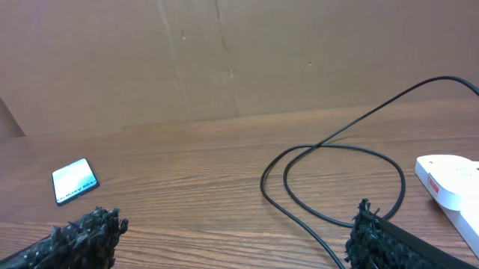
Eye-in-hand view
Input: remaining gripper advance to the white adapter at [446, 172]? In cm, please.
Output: 15.7 cm
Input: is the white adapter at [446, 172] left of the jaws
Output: no
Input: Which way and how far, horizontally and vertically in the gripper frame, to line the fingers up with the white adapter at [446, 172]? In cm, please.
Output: right by 23.3 cm, down by 8.0 cm
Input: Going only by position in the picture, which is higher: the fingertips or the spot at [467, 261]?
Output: the fingertips
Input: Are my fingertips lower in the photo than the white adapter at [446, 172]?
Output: yes
